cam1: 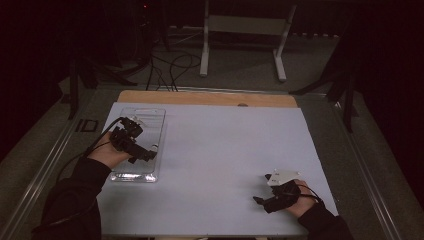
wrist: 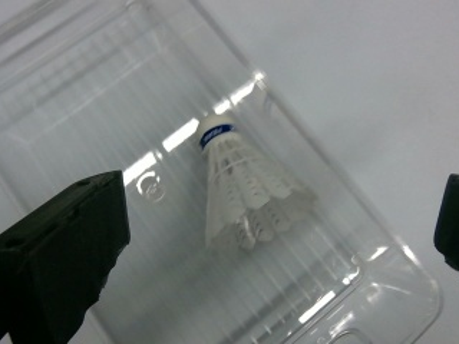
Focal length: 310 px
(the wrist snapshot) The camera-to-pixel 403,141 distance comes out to 20.2 centimetres.
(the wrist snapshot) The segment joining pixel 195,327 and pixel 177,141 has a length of 11.8 centimetres.
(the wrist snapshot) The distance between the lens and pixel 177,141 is 21.1 centimetres.
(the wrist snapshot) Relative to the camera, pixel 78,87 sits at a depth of 22.1 centimetres.
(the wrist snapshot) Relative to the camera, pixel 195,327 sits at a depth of 19.1 centimetres.
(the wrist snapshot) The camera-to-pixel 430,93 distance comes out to 20.6 centimetres.
